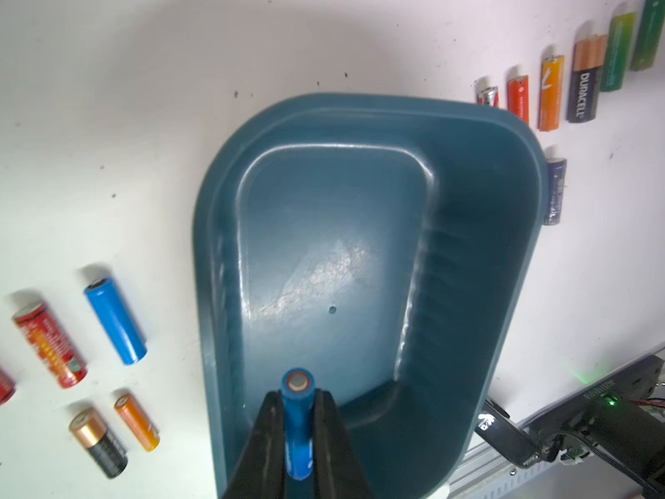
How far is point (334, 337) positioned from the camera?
212 mm

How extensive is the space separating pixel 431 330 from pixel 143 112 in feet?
0.735

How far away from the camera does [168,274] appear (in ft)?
0.506

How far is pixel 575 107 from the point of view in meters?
0.216

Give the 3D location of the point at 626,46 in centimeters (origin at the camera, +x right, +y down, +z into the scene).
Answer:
(20.0, -13.0, 21.2)

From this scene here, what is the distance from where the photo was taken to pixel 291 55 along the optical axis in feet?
0.462

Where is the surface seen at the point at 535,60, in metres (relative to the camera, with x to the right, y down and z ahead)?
(0.131, -0.115, 0.195)

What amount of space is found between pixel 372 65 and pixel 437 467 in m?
0.251

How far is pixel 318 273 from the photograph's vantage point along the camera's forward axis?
189mm

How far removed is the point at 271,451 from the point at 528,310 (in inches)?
11.73

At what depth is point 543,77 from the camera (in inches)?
7.85

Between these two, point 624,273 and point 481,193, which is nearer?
point 481,193

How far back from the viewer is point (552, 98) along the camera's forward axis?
0.204 meters

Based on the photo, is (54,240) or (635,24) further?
(635,24)

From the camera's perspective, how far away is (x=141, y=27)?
0.377 ft

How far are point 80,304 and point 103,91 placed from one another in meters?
0.106

